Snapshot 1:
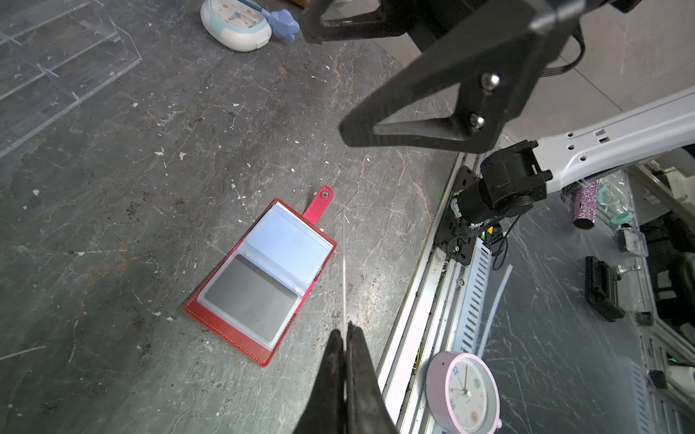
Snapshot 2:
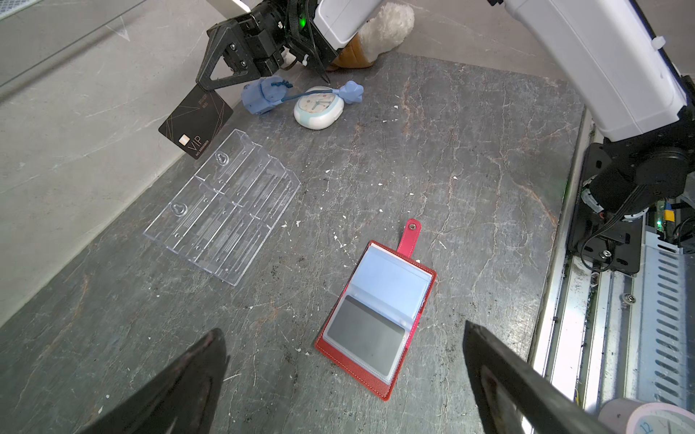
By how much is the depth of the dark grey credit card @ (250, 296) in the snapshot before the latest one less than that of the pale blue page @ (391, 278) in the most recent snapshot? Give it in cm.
6.6 cm
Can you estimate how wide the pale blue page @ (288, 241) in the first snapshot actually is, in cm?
6.2 cm
